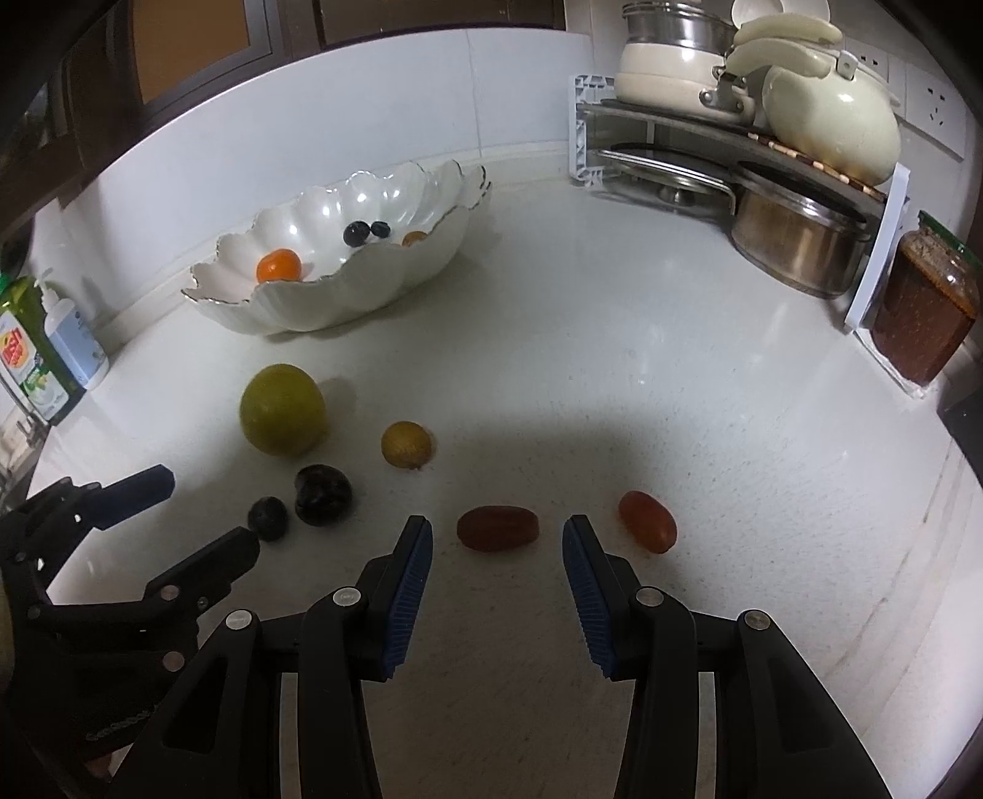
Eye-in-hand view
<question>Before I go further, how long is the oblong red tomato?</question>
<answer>3.2 centimeters</answer>
